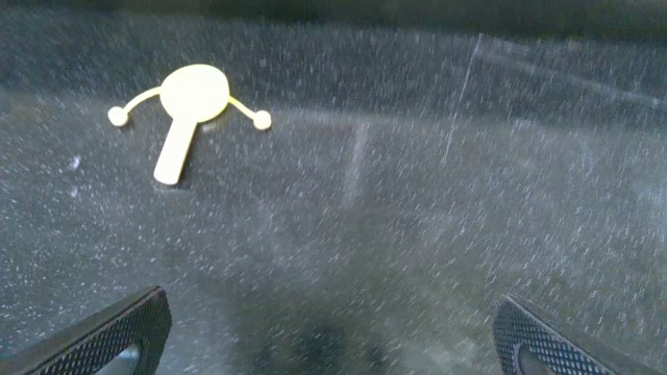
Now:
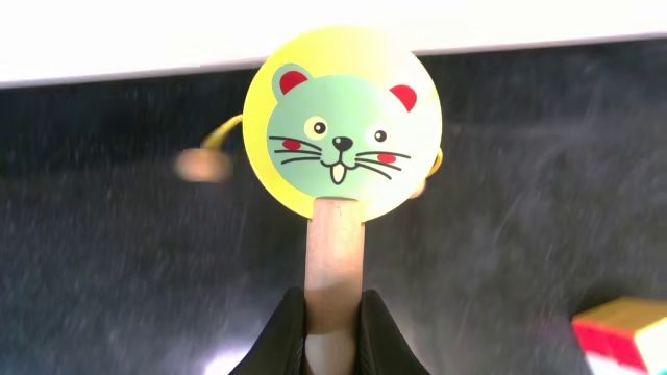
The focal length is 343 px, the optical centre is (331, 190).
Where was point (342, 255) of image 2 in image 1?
moved
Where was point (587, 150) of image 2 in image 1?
out of view
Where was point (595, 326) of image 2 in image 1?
out of view
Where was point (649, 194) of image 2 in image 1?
out of view
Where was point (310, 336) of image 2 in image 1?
moved
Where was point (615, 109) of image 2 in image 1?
out of view
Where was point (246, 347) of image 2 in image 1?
on the gripper
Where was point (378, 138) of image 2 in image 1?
moved
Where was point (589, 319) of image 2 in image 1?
out of view
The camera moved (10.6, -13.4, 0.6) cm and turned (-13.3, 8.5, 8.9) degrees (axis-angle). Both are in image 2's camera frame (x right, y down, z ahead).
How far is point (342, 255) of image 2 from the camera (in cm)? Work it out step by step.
In image 1: it moved, so can't triangulate
Depth by eye ≈ 7.8 cm
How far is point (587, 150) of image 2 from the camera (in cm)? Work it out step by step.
In image 1: out of view, so can't triangulate
Depth by eye ≈ 29.1 cm
